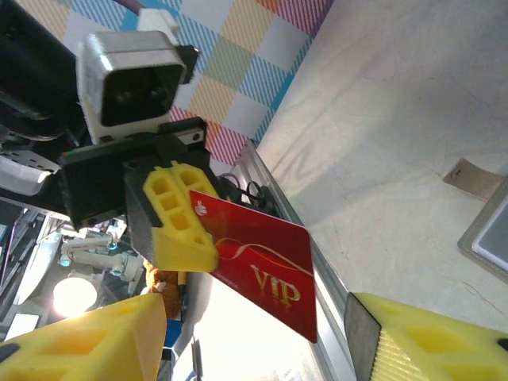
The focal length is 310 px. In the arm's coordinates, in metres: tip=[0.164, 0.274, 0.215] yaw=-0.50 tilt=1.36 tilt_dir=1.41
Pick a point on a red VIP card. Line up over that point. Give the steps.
Red VIP card: pixel (265, 263)
Going straight down, the gripper lands: right of the picture
Offset right in the picture ≈ -0.024 m
Offset up in the picture ≈ 0.031 m
Picture right, in the arm's axes = (cos(yaw), sin(yaw)) = (cos(-0.50), sin(-0.50)) = (0.878, -0.479)
Picture up, in the arm's axes = (-sin(yaw), cos(yaw)) = (0.479, 0.878)
Move = offset right × picture right + offset up × picture up = -0.024 × (0.878, -0.479) + 0.031 × (0.479, 0.878) = (-0.006, 0.039) m
Goal = tip + move = (0.164, 0.274) + (-0.006, 0.039) = (0.158, 0.313) m
Distance to move = √((-0.006)² + 0.039²) = 0.039 m
Lined up to begin with (within 0.02 m)? 0.039 ≥ 0.02, so no
